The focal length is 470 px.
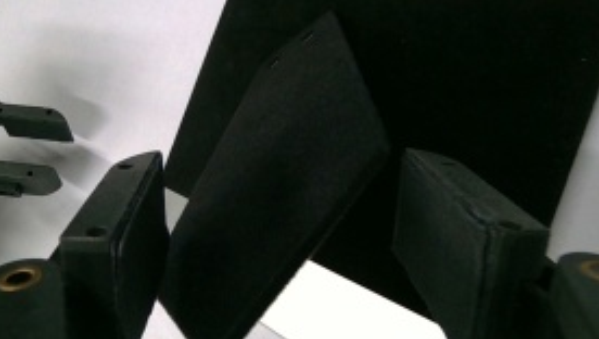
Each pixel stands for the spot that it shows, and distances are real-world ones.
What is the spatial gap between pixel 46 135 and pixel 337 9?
0.17 meters

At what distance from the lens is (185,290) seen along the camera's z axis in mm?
84

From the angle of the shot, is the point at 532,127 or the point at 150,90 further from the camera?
the point at 150,90

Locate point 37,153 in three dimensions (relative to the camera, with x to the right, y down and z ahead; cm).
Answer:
(-17.7, -1.1, 30.0)

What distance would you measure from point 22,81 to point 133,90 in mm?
144

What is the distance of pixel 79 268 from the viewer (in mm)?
66

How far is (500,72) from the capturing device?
0.15m

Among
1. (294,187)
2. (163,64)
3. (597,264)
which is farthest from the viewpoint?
(163,64)

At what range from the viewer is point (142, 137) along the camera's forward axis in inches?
9.60

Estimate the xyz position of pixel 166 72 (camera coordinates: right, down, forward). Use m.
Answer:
(-0.072, -0.052, 0.245)

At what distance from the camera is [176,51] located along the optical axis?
24.4cm

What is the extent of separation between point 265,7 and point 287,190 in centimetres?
13.7

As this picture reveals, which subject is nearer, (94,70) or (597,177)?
(597,177)

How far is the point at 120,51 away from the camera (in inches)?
10.77

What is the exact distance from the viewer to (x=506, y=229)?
0.236 feet

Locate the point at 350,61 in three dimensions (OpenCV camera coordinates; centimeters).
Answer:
(1.4, -2.9, 13.0)

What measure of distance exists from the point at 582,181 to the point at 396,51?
0.231 ft

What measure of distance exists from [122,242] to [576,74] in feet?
0.43

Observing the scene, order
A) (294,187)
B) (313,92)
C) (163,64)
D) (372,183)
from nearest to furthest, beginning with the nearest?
(294,187), (313,92), (372,183), (163,64)

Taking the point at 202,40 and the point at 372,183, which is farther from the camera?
the point at 202,40

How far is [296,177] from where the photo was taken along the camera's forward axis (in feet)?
0.34

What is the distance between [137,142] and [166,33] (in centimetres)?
6.3

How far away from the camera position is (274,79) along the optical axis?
170 mm
